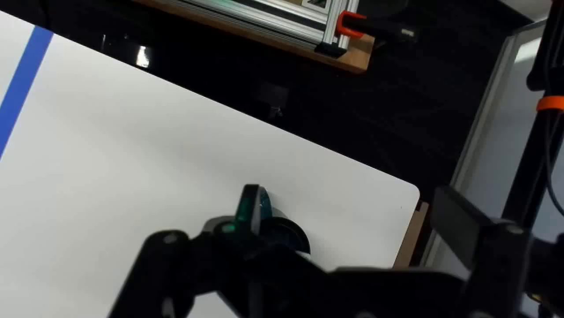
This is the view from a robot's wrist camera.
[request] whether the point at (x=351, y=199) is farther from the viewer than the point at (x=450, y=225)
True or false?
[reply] True
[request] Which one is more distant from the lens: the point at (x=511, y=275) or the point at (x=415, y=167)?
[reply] The point at (x=415, y=167)
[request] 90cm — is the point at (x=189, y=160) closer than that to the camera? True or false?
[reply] True
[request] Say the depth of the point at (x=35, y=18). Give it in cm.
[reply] 109.0cm
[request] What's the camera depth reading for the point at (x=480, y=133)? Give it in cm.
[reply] 139.1cm
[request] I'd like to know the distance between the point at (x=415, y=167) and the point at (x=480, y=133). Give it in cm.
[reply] 31.8cm
